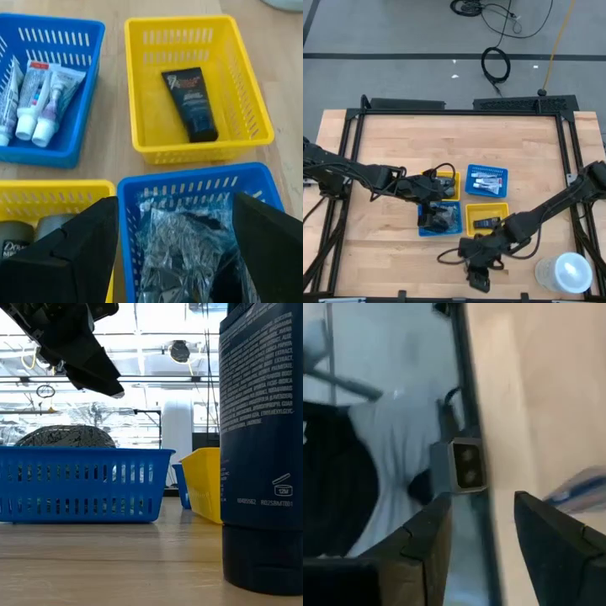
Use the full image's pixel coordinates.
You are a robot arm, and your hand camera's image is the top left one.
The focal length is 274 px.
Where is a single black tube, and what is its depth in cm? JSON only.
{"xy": [193, 105], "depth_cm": 27.1}
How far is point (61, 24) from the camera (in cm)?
27.4
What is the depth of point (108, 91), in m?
0.31
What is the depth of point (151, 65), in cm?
31.1
